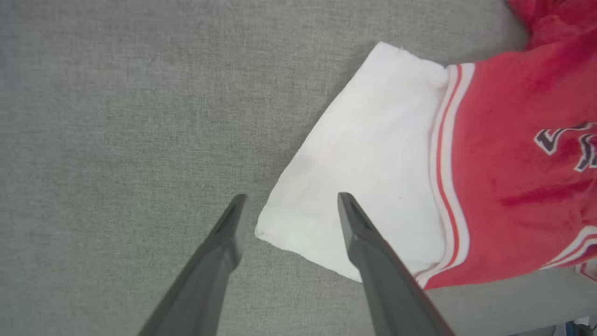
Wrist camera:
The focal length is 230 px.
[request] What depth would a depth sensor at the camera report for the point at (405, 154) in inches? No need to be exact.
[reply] 6 inches
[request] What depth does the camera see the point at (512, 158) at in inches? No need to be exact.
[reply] 6 inches
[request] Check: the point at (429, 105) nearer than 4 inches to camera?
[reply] No
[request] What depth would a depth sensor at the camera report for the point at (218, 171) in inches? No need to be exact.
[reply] 5 inches
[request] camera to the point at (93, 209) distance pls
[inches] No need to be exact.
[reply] 5 inches
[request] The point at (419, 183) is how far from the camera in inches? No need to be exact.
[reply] 6 inches
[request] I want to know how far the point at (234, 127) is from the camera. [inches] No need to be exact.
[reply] 5 inches
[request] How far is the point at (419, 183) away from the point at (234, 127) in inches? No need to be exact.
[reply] 5 inches
